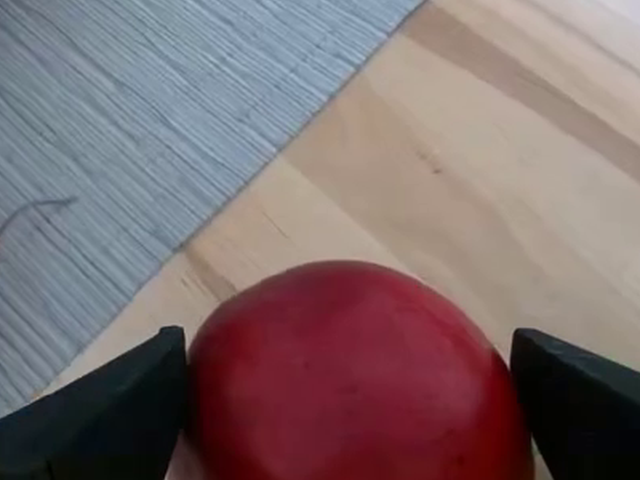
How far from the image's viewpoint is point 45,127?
19.3cm

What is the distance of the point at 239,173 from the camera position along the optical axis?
0.19 m

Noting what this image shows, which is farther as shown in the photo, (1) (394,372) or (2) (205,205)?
(2) (205,205)

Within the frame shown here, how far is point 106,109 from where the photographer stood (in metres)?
0.20

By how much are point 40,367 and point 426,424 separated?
0.13 metres

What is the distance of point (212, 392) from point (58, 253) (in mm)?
111

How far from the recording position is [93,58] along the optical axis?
0.667ft

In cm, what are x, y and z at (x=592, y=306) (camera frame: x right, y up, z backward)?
(8.9, -2.2, -16.9)

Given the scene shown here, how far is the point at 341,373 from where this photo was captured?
0.288 ft

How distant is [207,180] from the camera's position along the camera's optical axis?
0.607ft

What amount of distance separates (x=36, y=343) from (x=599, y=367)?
0.16 m

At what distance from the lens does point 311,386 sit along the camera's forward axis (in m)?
0.09

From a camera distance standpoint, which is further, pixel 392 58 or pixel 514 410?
pixel 392 58

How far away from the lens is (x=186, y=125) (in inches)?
7.58

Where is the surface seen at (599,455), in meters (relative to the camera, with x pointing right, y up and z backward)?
(0.044, -0.034, -0.080)

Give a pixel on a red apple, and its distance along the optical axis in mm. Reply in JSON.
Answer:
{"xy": [352, 400], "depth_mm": 86}
